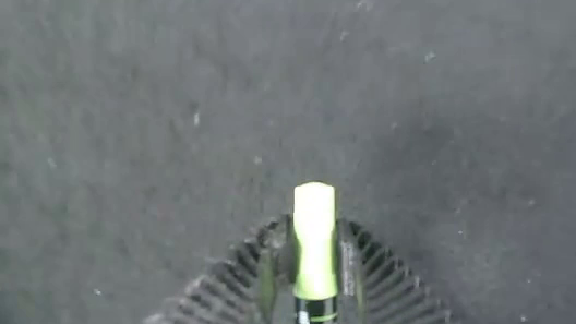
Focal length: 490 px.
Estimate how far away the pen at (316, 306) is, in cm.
12.2
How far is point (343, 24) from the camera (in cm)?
14.5
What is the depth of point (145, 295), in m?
0.163
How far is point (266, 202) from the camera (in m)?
0.157
